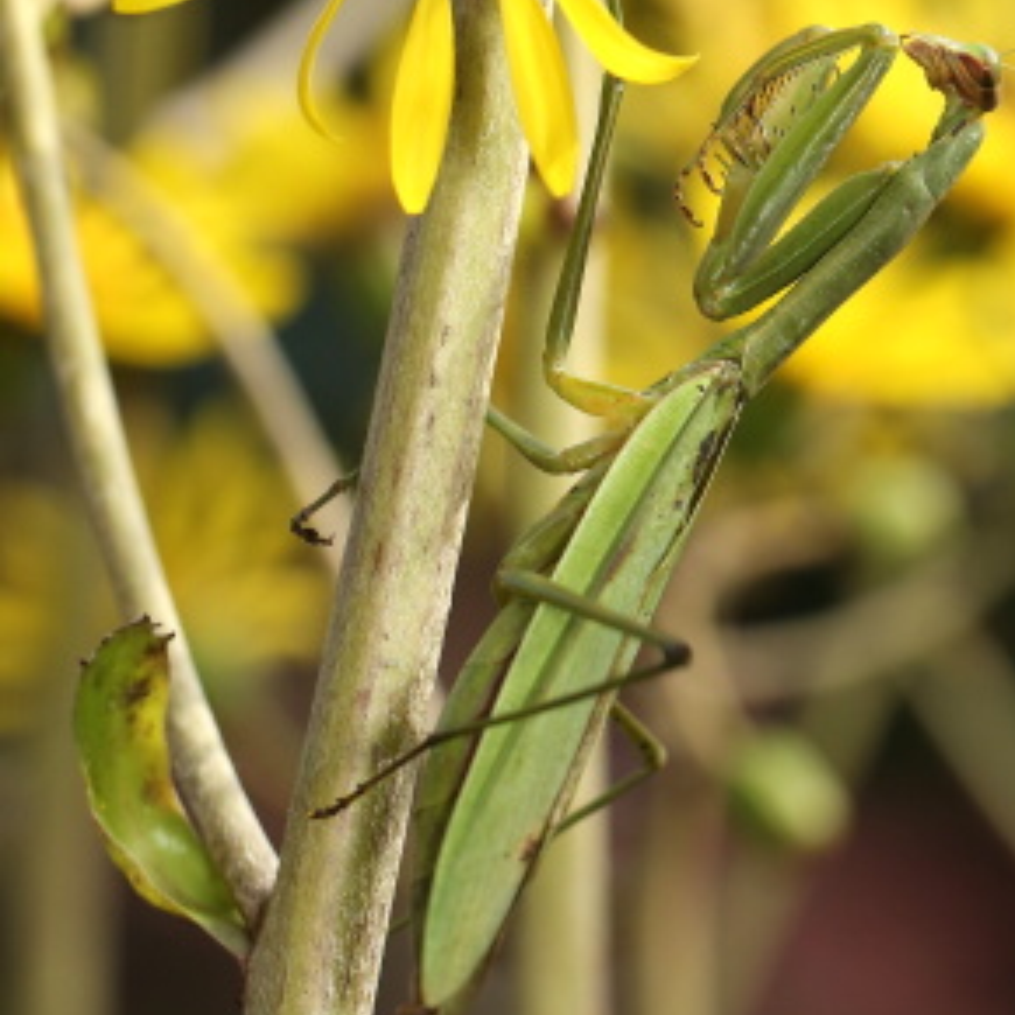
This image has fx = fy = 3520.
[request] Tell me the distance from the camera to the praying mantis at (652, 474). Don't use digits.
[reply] Twenty-six centimetres
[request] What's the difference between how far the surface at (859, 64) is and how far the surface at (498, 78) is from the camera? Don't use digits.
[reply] Four centimetres
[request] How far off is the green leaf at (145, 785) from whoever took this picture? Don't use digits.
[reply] Twenty-four centimetres
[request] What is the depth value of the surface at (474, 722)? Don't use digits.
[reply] Twenty-four centimetres
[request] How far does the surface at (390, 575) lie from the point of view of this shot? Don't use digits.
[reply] Twenty-three centimetres
